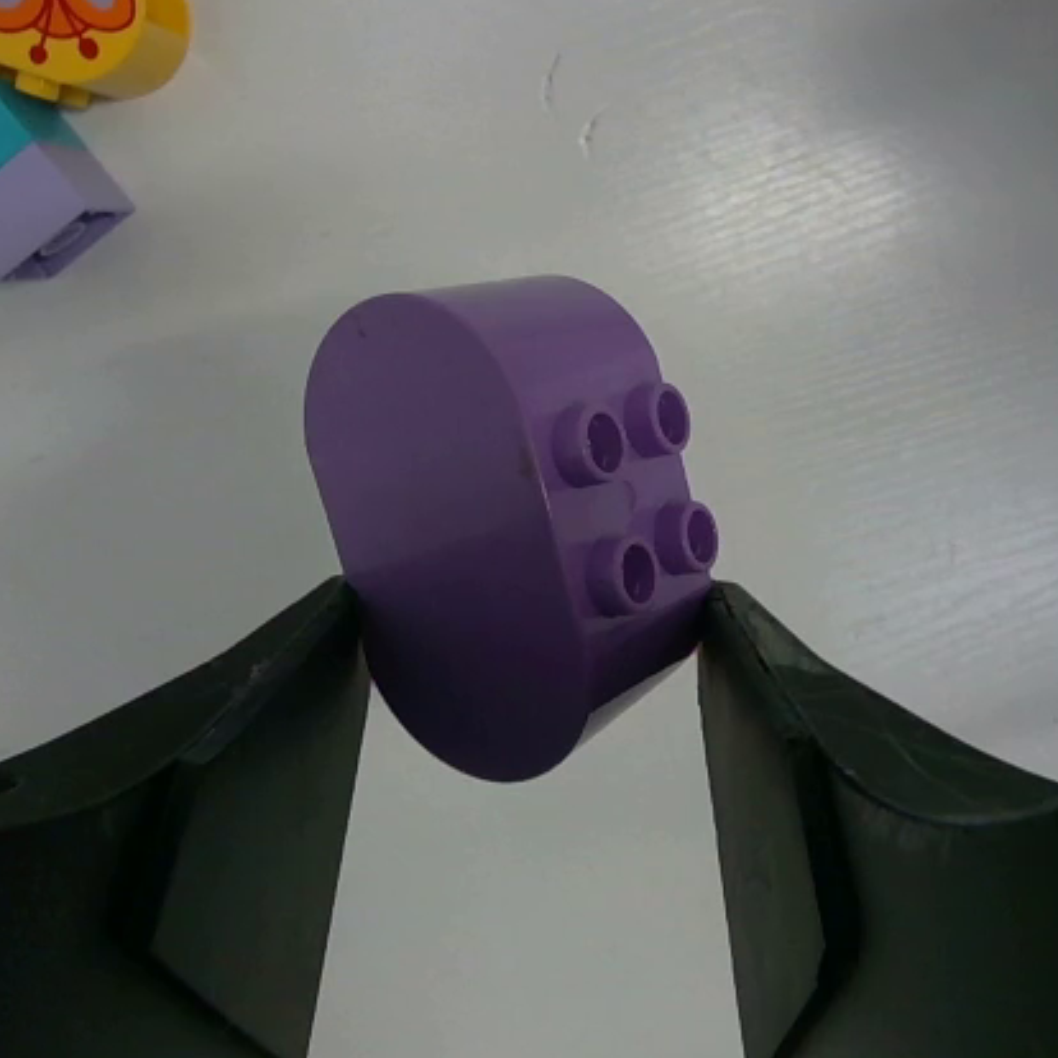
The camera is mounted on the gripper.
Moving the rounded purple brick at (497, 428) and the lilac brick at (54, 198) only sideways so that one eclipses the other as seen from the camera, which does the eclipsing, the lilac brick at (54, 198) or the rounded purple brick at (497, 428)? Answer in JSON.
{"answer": "the rounded purple brick"}
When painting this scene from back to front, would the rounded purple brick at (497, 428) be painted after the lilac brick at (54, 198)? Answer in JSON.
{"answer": "yes"}
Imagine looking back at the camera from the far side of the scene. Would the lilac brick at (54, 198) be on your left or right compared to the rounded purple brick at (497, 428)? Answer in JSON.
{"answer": "right"}
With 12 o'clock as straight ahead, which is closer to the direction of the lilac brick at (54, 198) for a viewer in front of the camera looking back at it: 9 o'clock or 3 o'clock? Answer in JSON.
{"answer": "3 o'clock"}
